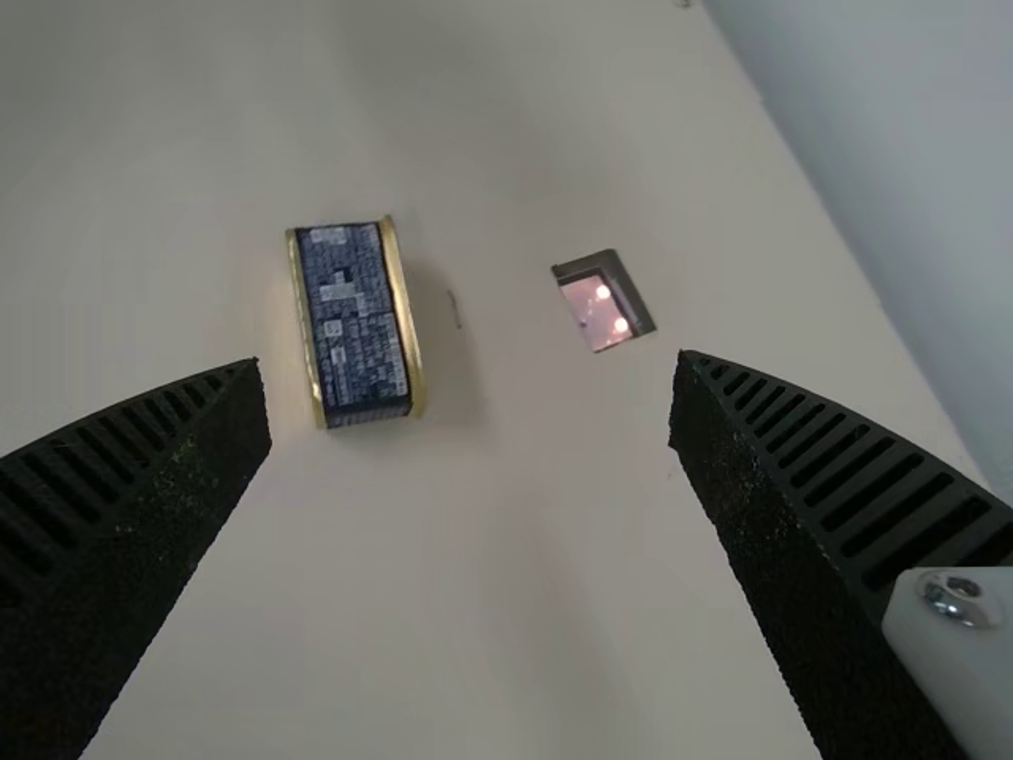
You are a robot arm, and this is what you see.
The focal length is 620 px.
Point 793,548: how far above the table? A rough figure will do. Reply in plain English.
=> Point 793,548 is 26cm above the table.
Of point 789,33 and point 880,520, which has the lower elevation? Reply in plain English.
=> Of point 789,33 and point 880,520, point 789,33 is lower.
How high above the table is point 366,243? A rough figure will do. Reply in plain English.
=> Relative to the table, the height of point 366,243 is 6cm.
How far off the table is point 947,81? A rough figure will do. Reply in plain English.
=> Point 947,81 is 9cm above the table.
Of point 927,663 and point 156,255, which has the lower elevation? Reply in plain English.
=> Of point 927,663 and point 156,255, point 156,255 is lower.
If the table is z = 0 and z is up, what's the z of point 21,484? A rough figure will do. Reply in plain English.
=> Point 21,484 is 23cm above the table.
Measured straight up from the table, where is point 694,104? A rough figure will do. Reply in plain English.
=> Relative to the table, the height of point 694,104 is 0cm.
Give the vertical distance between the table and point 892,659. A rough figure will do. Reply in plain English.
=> Measured up from the table, point 892,659 is at 27cm.
